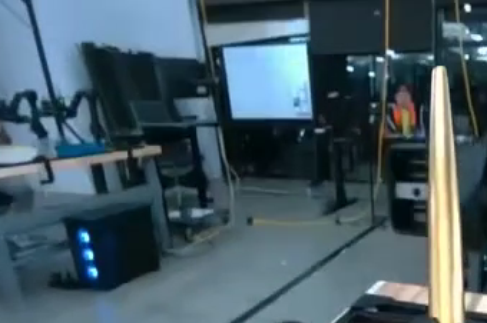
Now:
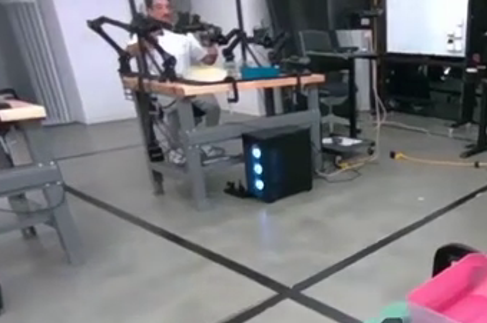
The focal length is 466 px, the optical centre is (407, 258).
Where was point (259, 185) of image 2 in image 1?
[93, 272]
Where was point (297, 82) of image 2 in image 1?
[128, 155]
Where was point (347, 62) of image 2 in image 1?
[187, 131]
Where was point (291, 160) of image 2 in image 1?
[129, 241]
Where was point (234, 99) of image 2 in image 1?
[48, 180]
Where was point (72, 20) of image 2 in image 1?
out of view
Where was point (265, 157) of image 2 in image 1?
[97, 241]
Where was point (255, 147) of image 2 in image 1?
[82, 231]
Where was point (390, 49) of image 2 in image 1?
[235, 115]
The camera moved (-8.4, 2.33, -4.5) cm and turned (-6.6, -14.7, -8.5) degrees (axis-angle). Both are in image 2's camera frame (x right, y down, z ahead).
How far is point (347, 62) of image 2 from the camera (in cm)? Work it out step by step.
In image 1: (187, 131)
Lens distortion: small
Without the rotation = (187, 131) rotated by (6.6, 14.7, 8.5) degrees = (338, 62)
Parallax in x = 338 − 347 = -9 px, too small to triangulate
Depth by eye ≈ 380.5 cm
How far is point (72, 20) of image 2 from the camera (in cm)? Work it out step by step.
In image 1: out of view, so can't triangulate
Depth by eye ≈ 453.0 cm
